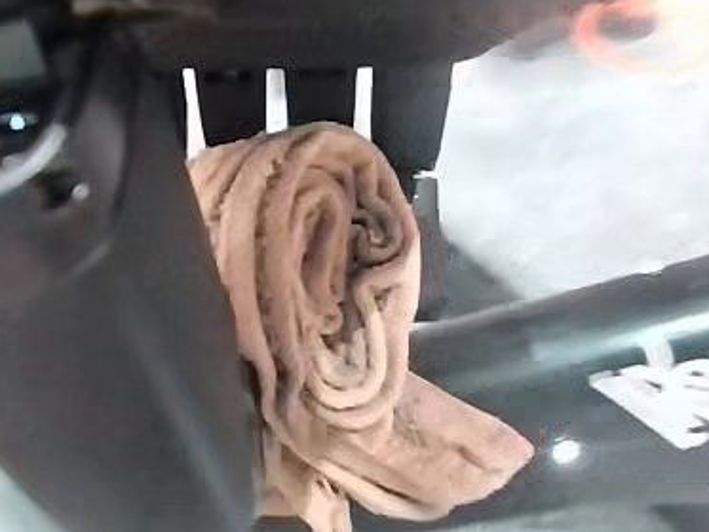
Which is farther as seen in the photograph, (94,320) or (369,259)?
(369,259)

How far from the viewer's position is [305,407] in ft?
0.327

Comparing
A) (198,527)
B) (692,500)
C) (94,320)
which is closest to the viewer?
(94,320)

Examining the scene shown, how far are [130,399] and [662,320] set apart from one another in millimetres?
128

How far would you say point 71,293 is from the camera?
5.9 centimetres

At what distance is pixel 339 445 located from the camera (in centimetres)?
10.5

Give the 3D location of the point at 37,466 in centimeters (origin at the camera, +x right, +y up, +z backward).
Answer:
(-4.2, -2.7, -7.2)

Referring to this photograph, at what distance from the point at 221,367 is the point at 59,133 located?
0.042 m

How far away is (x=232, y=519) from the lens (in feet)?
0.303

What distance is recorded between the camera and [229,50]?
66mm

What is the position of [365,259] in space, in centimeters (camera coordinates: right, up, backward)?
(0.2, 0.1, -10.1)

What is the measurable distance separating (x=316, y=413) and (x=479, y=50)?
0.207ft

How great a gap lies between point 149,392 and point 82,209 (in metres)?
0.027

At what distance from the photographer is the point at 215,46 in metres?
0.064

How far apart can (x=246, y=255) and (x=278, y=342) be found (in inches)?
0.59

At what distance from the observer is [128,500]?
0.262 ft

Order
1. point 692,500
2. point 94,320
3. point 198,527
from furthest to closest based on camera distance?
1. point 692,500
2. point 198,527
3. point 94,320

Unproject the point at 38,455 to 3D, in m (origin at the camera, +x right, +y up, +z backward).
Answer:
(-0.041, -0.025, -0.071)

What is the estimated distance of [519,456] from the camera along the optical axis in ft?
0.415

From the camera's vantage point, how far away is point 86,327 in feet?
0.204

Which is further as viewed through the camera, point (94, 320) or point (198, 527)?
point (198, 527)

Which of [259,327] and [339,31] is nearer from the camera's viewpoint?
[339,31]

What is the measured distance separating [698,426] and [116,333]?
0.422ft
